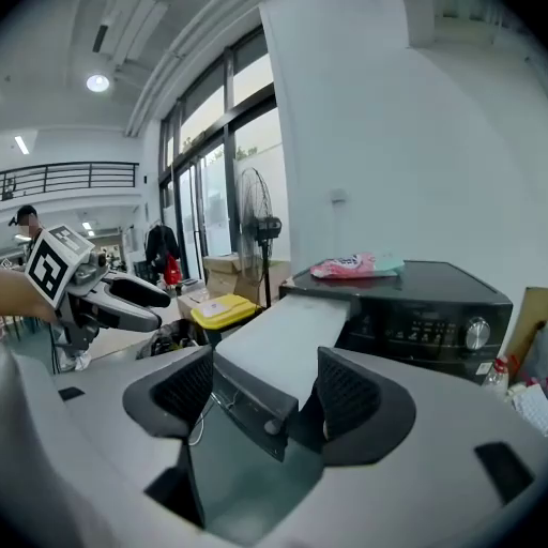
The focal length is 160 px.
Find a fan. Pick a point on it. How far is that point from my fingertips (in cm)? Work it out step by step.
Where the fingertips would meet: pixel (251, 348), depth: about 10.7 cm
Fan: pixel (259, 227), depth: about 101.6 cm
Forward = object depth - fingertip depth = 101.6 - 10.7 = 90.9 cm
Right of the fingertips: about -0.8 cm
Down from the fingertips: about -34.0 cm
Distance = sqrt(forward^2 + right^2 + down^2) = sqrt(90.9^2 + (-0.8)^2 + (-34.0)^2) = 97.1 cm
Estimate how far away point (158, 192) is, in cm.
327.7
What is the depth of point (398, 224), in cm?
76.0
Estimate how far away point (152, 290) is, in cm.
23.8
